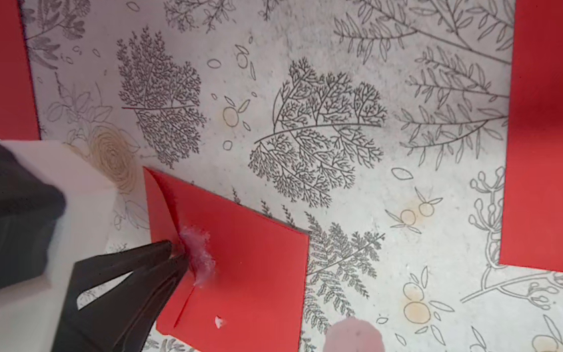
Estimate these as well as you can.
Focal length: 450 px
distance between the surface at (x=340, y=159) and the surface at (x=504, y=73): 0.07 m
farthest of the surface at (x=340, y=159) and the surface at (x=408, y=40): the surface at (x=340, y=159)
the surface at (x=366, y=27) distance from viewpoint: 0.17 m
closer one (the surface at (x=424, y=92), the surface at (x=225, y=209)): the surface at (x=424, y=92)
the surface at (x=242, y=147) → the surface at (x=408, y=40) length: 0.09 m
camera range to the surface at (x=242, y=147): 0.22 m
